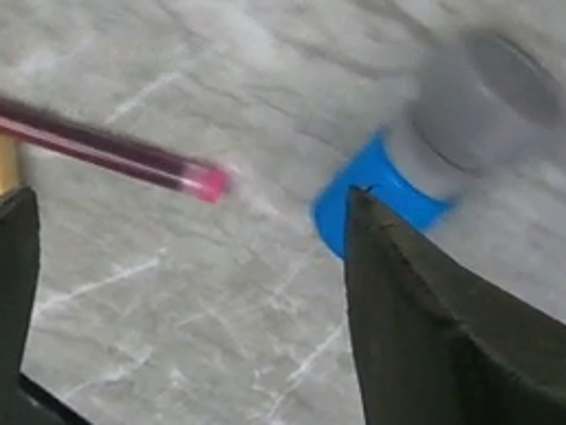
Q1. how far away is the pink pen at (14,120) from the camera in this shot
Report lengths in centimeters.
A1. 26.0 centimeters

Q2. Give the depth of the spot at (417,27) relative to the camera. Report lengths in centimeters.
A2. 22.2 centimeters

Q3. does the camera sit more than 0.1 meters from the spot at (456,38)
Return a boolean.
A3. true

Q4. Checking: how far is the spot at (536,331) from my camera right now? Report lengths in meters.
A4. 0.091 meters

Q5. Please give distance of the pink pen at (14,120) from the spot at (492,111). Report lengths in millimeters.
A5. 144 millimeters

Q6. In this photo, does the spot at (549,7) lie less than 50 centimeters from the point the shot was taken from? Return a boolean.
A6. true

